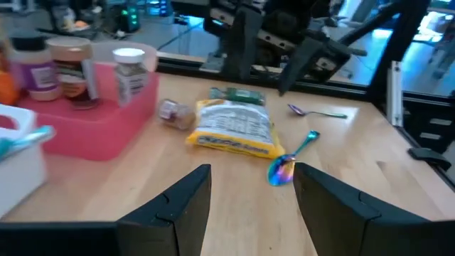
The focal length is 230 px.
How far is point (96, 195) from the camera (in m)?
0.26
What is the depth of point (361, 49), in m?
0.73
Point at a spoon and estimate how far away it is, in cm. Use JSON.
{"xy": [280, 173], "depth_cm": 31.0}
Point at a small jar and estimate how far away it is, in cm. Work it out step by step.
Position in the image: (131, 72)
Edge pixels: (117, 77), (147, 74)
Apparent span = sqrt((147 - 117)^2 + (77 - 74)^2) = 30 px
Physical span ≈ 4.7 cm
Depth = focal length * physical span / apparent span = 230 * 4.7 / 30 = 36.0 cm
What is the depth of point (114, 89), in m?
0.43
